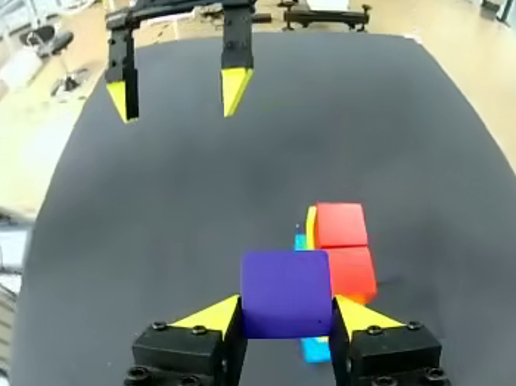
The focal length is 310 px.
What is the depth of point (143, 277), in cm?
27.9
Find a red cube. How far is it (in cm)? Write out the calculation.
Position in the image: (339, 220)
Edge pixels: (316, 226), (364, 226)
Span in the image = 364 - 316 = 48 px
Actual span ≈ 3.1 cm
Distance from the camera = focal length × actual span / span in the image = 310 × 3.1 / 48 = 20.0 cm
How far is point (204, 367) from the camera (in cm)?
6.0
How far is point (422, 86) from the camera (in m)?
0.500
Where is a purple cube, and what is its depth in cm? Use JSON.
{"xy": [283, 285], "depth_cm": 9.8}
